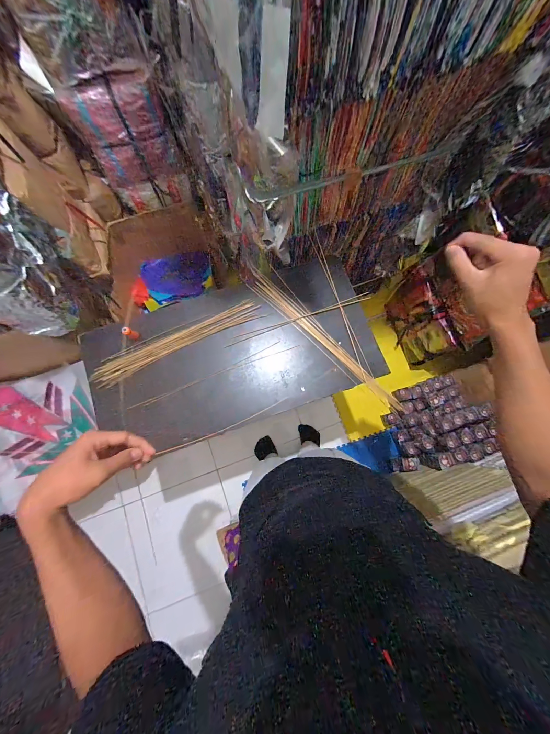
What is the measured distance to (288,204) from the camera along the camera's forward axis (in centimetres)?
71.1

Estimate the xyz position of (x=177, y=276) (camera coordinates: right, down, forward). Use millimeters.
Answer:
(-505, -469, 1336)

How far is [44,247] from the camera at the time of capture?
2.465ft

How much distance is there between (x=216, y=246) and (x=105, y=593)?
1327 mm

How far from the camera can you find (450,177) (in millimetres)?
851

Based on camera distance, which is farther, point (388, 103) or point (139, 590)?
point (139, 590)

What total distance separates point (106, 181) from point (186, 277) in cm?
55.1

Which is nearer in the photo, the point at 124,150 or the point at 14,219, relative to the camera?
the point at 14,219

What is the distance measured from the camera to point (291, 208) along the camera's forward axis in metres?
0.73

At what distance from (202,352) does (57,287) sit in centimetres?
47.0

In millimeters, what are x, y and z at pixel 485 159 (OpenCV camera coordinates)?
(664, -651, 814)

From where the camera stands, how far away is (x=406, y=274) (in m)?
1.30

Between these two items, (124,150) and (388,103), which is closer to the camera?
(388,103)

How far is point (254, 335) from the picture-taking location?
2.449 ft

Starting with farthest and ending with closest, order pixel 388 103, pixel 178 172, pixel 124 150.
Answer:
1. pixel 178 172
2. pixel 124 150
3. pixel 388 103

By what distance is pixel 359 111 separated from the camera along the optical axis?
535 millimetres

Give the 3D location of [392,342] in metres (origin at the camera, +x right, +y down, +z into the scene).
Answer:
(0.683, -0.145, 1.507)

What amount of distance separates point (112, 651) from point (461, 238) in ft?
2.28

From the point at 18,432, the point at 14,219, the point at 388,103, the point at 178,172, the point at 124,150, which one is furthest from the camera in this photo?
the point at 178,172

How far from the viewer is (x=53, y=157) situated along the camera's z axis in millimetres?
1064

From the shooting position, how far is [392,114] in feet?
1.88

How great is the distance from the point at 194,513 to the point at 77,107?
5.914ft

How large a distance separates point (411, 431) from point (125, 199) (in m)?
1.89
